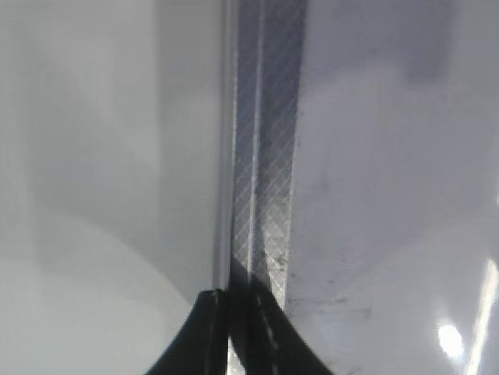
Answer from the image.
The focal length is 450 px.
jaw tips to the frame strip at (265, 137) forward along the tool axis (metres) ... 0.007
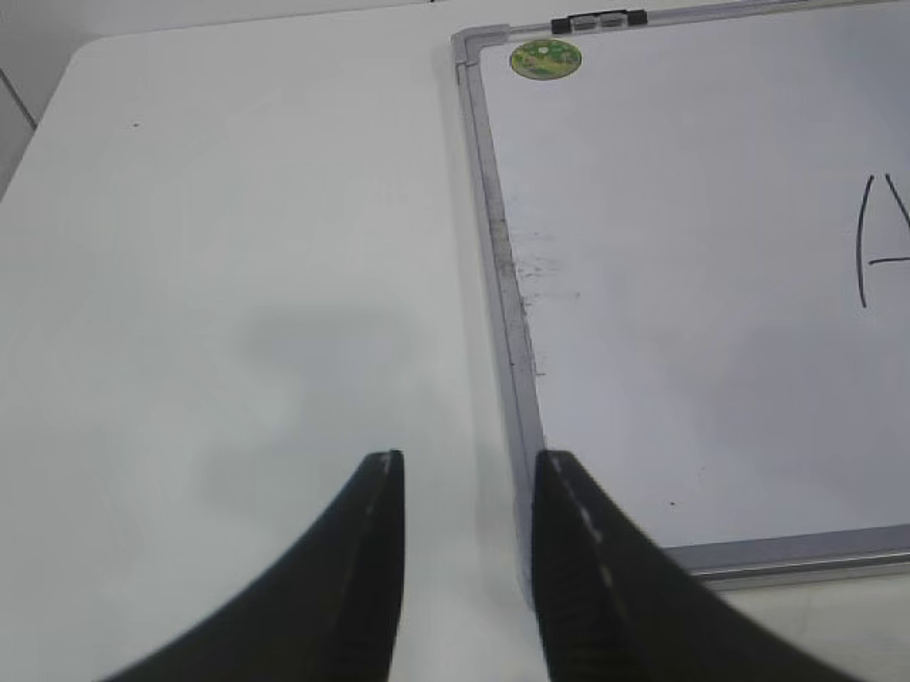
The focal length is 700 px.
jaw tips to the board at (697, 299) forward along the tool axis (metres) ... 0.269
